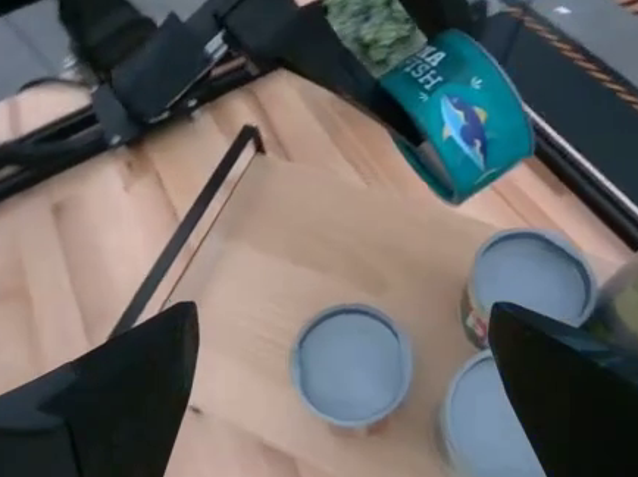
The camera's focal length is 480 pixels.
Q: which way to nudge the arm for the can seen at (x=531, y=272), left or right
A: Right
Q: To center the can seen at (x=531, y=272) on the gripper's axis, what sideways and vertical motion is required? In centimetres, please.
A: 11.4 centimetres right / 5.6 centimetres down
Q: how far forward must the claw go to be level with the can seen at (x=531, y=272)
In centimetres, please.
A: 14.6 centimetres
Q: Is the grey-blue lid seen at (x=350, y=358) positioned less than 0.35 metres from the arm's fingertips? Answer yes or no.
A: Yes
